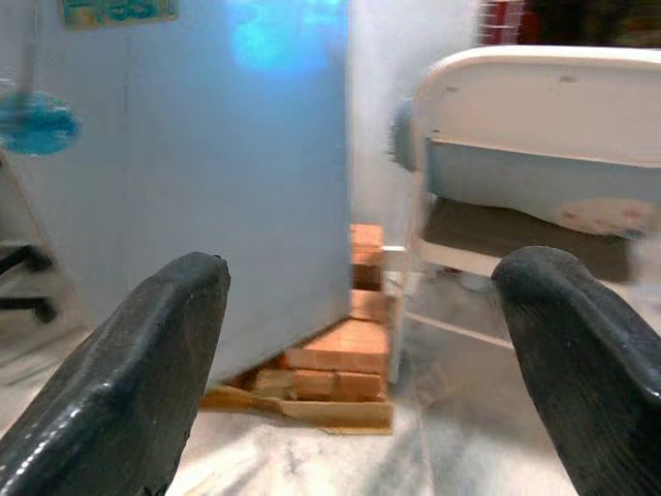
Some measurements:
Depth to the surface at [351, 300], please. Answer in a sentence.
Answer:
The surface at [351, 300] lies at roughly 87.5 cm from the camera.
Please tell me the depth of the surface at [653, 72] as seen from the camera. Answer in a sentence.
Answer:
The surface at [653, 72] has a depth from the camera of 46.5 cm.
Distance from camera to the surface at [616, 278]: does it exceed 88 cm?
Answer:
No.
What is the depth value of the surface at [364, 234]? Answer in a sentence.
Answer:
From where the picture was taken, the surface at [364, 234] is about 111.0 cm away.
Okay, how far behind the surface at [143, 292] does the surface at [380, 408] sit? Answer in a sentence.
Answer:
The range offset of the surface at [380, 408] beyond the surface at [143, 292] is 78.1 cm.
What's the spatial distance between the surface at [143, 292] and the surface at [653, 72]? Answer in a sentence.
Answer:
From the surface at [143, 292] to the surface at [653, 72] it is 59.3 cm.
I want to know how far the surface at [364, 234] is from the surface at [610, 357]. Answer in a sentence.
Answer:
Measured point to point, the surface at [364, 234] and the surface at [610, 357] are 105.0 cm apart.
